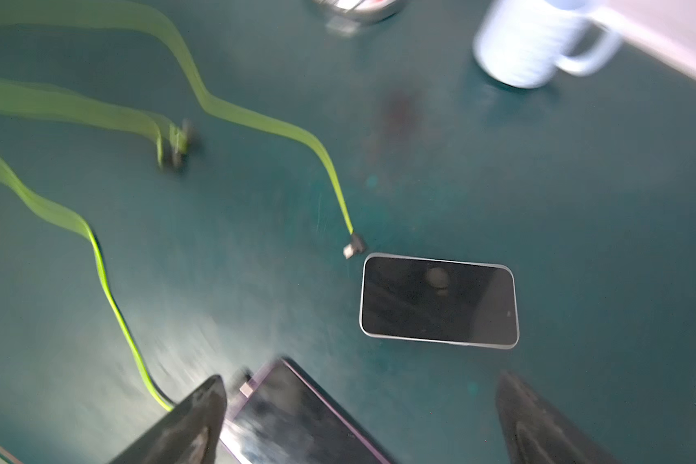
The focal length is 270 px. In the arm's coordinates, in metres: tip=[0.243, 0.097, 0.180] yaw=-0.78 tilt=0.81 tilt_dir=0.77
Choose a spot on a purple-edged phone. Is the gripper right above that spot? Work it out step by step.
Purple-edged phone: pixel (288, 438)
Where the gripper would land: (353, 362)
Error right in the image: about -0.054 m
Error up in the image: about -0.056 m
Image right, in the arm's axes = (cos(yaw), sin(yaw)) = (cos(-0.78), sin(-0.78)) = (0.711, -0.703)
Image up, in the arm's axes = (-sin(yaw), cos(yaw)) = (0.703, 0.711)
Move = error right * image right + error up * image up = -0.054 * (0.711, -0.703) + (-0.056) * (0.703, 0.711) = (-0.078, -0.002) m
Target = tip + move = (0.243, 0.097) + (-0.078, -0.002) = (0.165, 0.095) m
Length of the move = sqrt((-0.078)^2 + (-0.002)^2) = 0.078 m
Lined up (within 0.02 m)? 0.078 >= 0.02, so no
